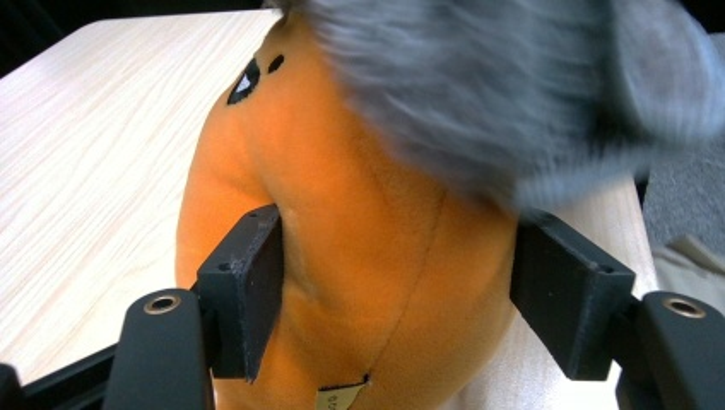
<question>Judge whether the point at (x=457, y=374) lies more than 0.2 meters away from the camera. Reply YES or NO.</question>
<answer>NO.</answer>
